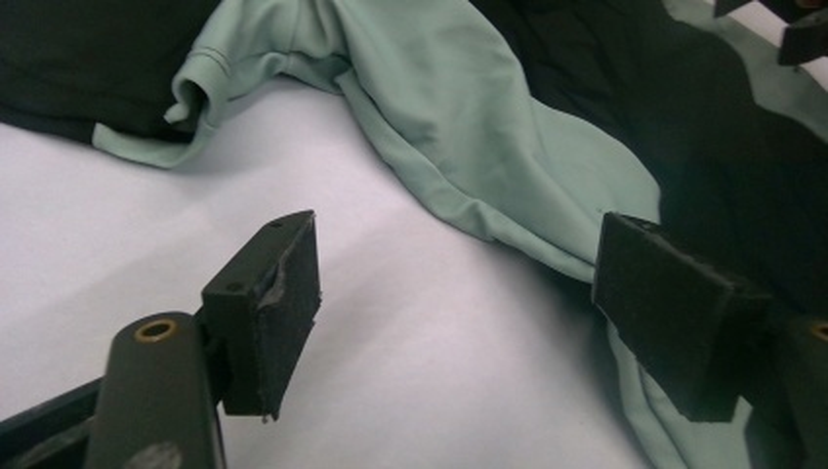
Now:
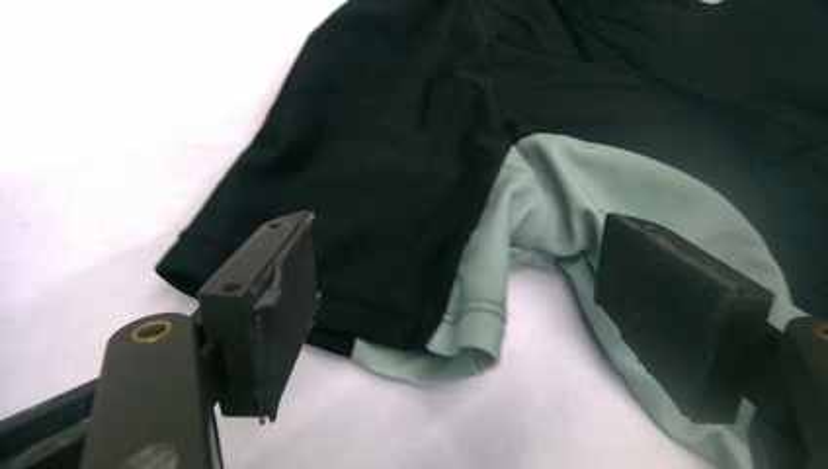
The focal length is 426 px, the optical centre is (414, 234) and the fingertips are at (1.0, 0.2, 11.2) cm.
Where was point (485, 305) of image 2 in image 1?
[203, 51]
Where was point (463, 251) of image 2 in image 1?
[202, 32]
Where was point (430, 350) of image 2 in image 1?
[168, 120]
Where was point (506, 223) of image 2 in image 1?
[242, 7]
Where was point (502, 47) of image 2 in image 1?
out of view
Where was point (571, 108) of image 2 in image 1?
out of view
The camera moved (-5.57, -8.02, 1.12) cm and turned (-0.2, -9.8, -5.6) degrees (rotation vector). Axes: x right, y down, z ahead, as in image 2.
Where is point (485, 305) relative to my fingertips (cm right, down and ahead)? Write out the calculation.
In image 1: (203, 51)
Lens distortion: small
With the camera's turn undone = (203, 51) rotated by (0.2, 9.8, 5.6) degrees = (304, 46)
Parallax in y = 46 - 305 = -259 px
Pixels from centre = 46 - 234 = -188 px
Depth = (focal length · move down - pixels from centre · move ahead) / parallax = (426 · (-8.02) - (-188) · 1.12) / (-259) = (-3416.52 - (-210.56)) / (-259) = -3205.96 / (-259) = 12.4 cm
Right of the camera = (x - centre x) · depth / focal length = (485 - 414) · 12.4 / 426 = 2.1 cm
Down from the camera = (y - centre y) · depth / focal length = (305 - 234) · 12.4 / 426 = 2.1 cm
From the fingertips = (right, down, depth) - fingertips = (2.1, 2.1, 12.4) - (1.0, 0.2, 11.2) = (1.1, 1.9, 1.2) cm
Between the fingers? no
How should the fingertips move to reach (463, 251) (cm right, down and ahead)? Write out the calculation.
In image 1: (202, 32)
Lens distortion: small
With the camera's turn undone = (202, 32) rotated by (0.2, 9.8, 5.6) degrees = (305, 28)
Parallax in y = 28 - 251 = -223 px
Pixels from centre = 28 - 234 = -206 px
Depth = (focal length · move down - pixels from centre · move ahead) / parallax = (426 · (-8.02) - (-206) · 1.12) / (-223) = (-3416.52 - (-230.72)) / (-223) = -3185.8 / (-223) = 14.3 cm
Right of the camera = (x - centre x) · depth / focal length = (463 - 414) · 14.3 / 426 = 1.6 cm
Down from the camera = (y - centre y) · depth / focal length = (251 - 234) · 14.3 / 426 = 0.6 cm
From the fingertips = (right, down, depth) - fingertips = (1.6, 0.6, 14.3) - (1.0, 0.2, 11.2) = (0.6, 0.4, 3.1) cm
Between the fingers? no
